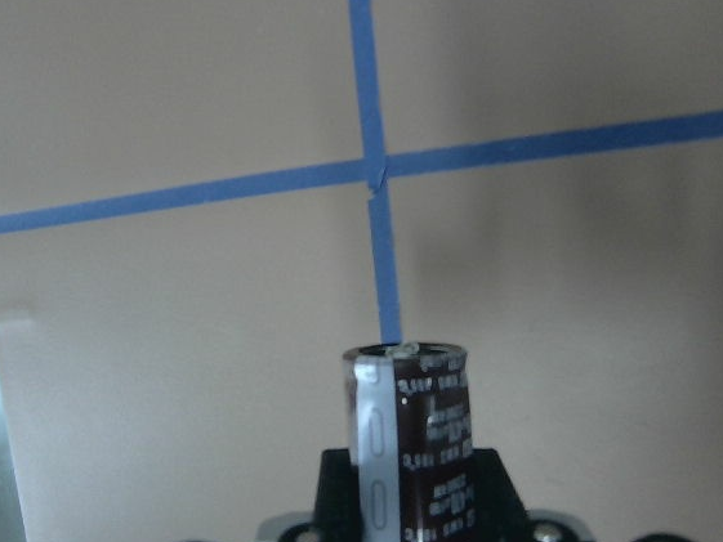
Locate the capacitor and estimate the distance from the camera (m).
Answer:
[410,465], 0.131 m

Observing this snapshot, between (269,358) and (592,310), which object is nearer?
(592,310)

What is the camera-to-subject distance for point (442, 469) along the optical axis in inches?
5.21

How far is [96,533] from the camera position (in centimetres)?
33.1

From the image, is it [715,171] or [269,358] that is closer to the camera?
[715,171]

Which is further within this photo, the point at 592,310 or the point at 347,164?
the point at 347,164

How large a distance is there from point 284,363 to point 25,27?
0.705 feet

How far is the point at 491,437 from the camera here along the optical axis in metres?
0.255

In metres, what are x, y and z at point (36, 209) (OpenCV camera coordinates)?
(-0.170, -0.032, 0.312)

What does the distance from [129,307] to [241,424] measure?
0.083 meters

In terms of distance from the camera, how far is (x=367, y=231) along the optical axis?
260 millimetres

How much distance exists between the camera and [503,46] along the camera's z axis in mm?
234

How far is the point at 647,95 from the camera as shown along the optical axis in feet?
0.725

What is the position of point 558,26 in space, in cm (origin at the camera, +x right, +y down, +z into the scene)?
(7.5, -9.4, 22.7)

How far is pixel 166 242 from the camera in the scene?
29.2 centimetres

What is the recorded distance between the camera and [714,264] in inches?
8.71

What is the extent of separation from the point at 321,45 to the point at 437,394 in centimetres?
17.9
